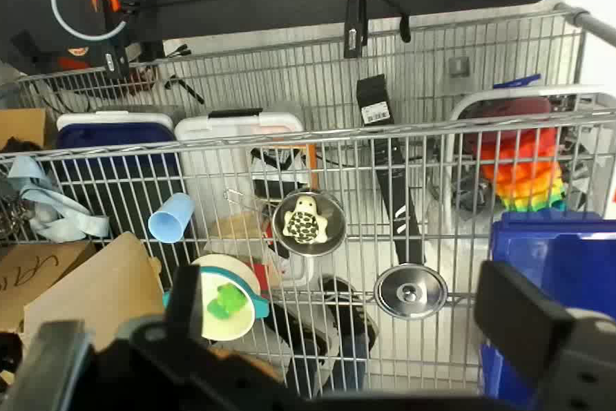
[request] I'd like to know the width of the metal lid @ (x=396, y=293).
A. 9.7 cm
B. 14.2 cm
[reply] A.
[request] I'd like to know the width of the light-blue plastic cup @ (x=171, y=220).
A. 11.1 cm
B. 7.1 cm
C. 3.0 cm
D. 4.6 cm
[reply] D.
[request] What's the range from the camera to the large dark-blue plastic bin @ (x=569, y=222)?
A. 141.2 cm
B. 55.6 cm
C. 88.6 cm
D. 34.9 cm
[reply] B.
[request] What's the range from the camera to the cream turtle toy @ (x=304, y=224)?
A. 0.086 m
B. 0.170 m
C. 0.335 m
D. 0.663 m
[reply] D.
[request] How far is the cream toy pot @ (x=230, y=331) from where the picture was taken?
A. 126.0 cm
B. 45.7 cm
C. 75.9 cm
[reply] C.
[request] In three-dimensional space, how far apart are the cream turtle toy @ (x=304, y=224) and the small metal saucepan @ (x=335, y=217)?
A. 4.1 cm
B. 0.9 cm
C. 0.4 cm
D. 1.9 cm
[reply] A.
